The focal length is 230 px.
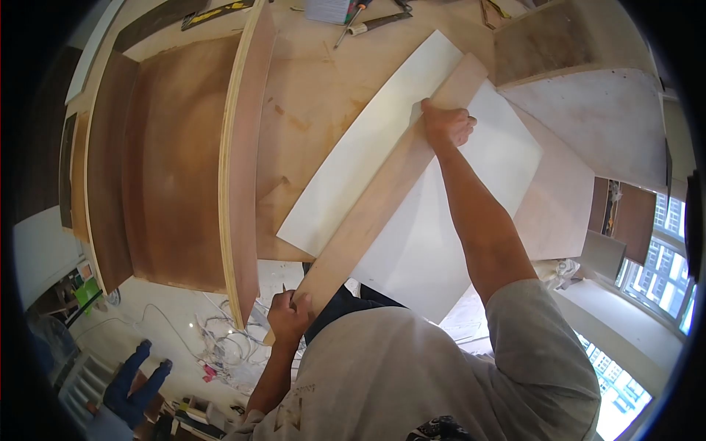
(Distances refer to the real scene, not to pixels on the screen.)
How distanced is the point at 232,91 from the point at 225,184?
5.36 inches

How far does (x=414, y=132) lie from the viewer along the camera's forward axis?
0.45 m

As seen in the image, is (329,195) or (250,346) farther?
(250,346)

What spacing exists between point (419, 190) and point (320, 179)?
21.6 centimetres

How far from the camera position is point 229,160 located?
0.27 meters

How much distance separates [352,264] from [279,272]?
40.04 inches

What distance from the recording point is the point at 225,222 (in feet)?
0.95

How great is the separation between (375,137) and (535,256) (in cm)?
71.5

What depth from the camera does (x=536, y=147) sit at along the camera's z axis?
0.52 meters

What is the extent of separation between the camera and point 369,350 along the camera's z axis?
0.29 metres

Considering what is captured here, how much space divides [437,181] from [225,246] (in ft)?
1.45

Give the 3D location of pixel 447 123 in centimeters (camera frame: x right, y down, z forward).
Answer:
(17.5, -20.3, 38.6)

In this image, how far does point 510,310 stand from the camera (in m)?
0.20

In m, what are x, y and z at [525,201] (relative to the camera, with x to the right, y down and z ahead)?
(0.514, -0.078, 0.552)

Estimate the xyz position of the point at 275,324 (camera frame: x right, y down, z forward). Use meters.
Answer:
(-0.178, 0.211, 0.433)

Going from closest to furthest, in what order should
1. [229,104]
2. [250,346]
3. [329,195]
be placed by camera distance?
1. [229,104]
2. [329,195]
3. [250,346]

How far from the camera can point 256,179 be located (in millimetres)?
417

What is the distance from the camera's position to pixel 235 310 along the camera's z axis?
0.32 metres

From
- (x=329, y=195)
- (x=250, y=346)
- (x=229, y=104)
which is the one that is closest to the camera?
(x=229, y=104)

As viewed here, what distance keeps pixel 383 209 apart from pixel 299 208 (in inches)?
6.92

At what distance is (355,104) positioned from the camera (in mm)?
418
